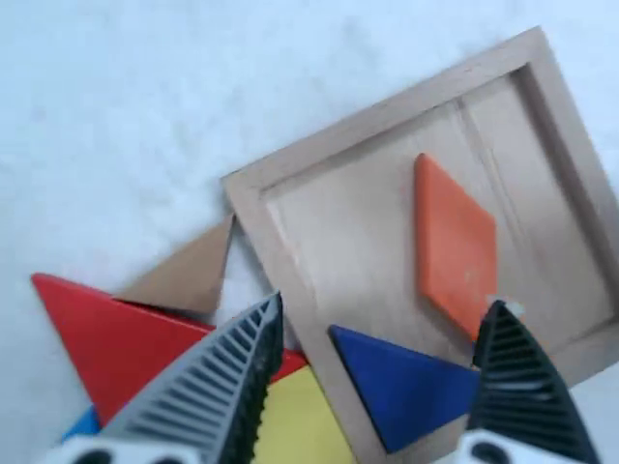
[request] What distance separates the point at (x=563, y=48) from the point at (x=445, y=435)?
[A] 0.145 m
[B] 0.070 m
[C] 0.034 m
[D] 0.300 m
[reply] A
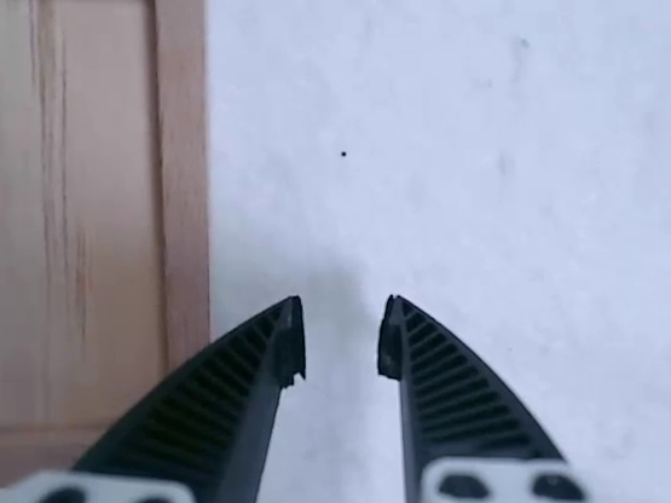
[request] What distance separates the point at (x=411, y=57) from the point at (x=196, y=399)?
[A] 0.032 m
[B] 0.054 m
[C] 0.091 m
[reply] C
